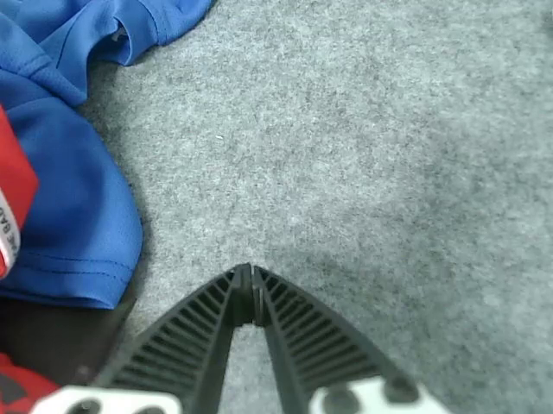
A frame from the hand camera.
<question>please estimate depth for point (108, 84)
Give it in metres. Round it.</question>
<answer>about 0.21m</answer>
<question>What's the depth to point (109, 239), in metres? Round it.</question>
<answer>about 0.16m</answer>
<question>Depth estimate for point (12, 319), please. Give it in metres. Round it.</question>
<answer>about 0.16m</answer>
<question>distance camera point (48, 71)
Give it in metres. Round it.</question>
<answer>about 0.16m</answer>
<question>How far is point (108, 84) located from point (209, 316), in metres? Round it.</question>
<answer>about 0.16m</answer>
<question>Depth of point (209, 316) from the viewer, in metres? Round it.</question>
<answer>about 0.10m</answer>
